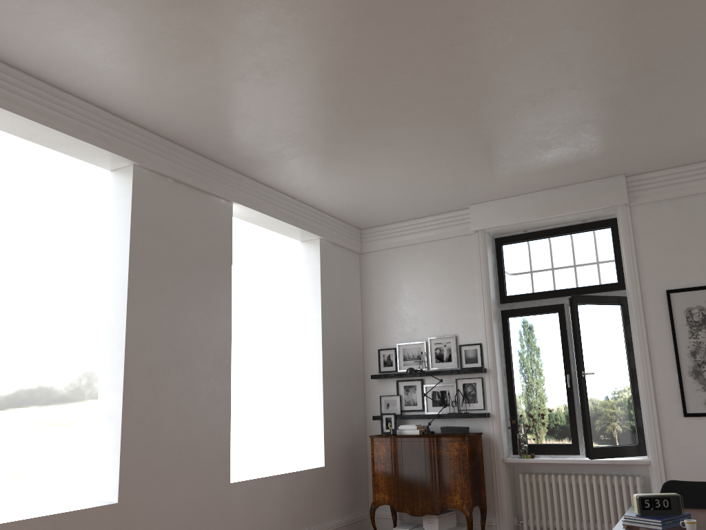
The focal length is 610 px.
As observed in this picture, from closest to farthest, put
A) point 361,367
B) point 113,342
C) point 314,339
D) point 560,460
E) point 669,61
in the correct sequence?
point 669,61
point 113,342
point 560,460
point 314,339
point 361,367

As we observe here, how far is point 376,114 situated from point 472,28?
1.34 m

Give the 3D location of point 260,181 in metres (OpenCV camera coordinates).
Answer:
(-1.01, -1.06, 6.72)

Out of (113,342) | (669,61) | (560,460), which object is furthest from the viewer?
(560,460)

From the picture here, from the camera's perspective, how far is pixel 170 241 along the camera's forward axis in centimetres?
553

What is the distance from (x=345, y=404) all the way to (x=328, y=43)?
15.7ft

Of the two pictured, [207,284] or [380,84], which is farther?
[207,284]

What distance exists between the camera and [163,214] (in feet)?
18.0

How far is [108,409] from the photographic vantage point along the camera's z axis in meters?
4.93

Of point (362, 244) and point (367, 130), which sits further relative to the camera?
point (362, 244)

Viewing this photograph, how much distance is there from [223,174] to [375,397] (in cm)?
362

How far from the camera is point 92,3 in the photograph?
3.74 meters

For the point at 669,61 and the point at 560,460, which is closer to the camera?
the point at 669,61

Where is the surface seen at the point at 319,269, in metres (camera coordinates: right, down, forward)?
(-0.42, -0.11, 7.66)

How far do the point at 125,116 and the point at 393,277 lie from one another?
419cm

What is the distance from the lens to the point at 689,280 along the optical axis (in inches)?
254

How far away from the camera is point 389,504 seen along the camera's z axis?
7069 millimetres

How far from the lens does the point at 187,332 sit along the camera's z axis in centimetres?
557

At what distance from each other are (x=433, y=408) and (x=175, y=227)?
3.93 metres

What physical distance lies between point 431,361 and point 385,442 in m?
1.20

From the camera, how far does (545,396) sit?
7277 mm

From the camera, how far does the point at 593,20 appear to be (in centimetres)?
406

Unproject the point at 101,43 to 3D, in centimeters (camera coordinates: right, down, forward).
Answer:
(-171, -159, 414)
